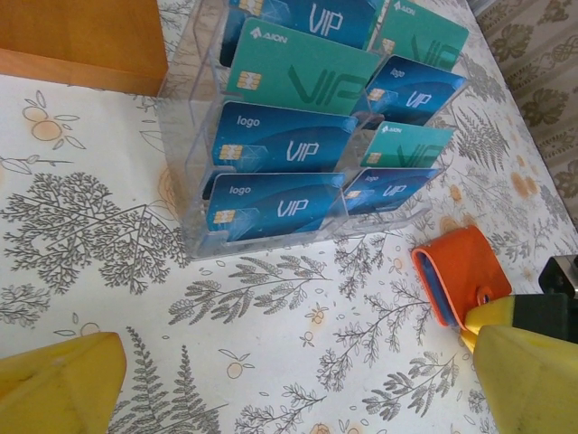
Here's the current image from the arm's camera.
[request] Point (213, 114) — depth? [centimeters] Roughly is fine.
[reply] 16
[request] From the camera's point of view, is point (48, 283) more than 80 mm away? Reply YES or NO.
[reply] YES
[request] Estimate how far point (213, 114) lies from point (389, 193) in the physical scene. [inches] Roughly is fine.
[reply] 6
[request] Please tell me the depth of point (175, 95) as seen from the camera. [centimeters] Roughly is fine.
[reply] 19
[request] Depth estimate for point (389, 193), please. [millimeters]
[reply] 268
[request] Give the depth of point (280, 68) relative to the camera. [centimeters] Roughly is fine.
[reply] 17
